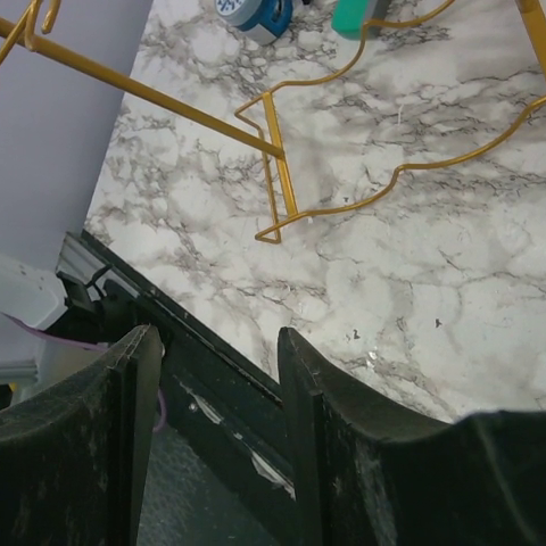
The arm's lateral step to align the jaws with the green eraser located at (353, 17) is 12.8 cm right.
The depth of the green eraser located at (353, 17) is 44.8 cm.
